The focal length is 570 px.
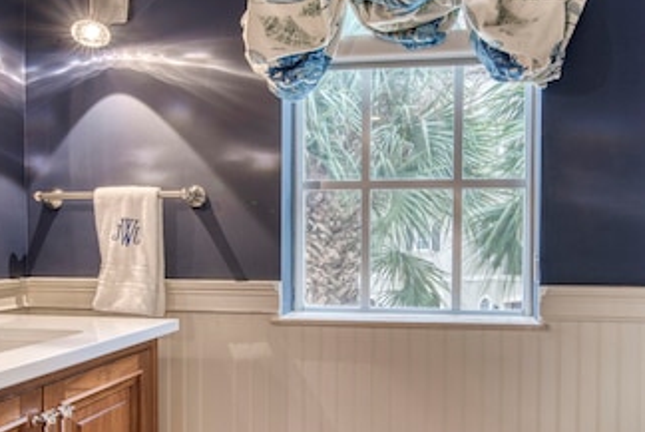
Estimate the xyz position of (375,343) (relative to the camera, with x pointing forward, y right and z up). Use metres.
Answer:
(1.61, 0.15, -0.37)

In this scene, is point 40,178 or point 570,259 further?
point 40,178

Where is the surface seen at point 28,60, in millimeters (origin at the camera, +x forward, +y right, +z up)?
(1869, -912, 480)

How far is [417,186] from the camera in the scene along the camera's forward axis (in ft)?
5.64

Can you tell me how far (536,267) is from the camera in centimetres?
156

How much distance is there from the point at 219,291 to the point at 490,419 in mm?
857

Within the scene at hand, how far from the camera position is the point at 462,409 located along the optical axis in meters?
1.55

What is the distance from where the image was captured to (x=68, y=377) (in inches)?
47.0

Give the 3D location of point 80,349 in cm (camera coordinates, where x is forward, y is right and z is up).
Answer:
(114, -47, -27)

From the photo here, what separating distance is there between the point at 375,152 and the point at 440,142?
20 cm

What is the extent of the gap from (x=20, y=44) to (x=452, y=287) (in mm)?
1532

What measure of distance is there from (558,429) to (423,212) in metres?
0.72

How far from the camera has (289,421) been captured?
1.65 metres

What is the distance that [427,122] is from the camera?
1.72 metres

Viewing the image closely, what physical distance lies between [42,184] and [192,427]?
2.92 feet

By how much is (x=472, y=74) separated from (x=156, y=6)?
98 cm

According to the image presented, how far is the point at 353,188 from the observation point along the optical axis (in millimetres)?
1755

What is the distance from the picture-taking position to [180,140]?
1761 millimetres

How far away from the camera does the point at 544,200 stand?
1547 mm
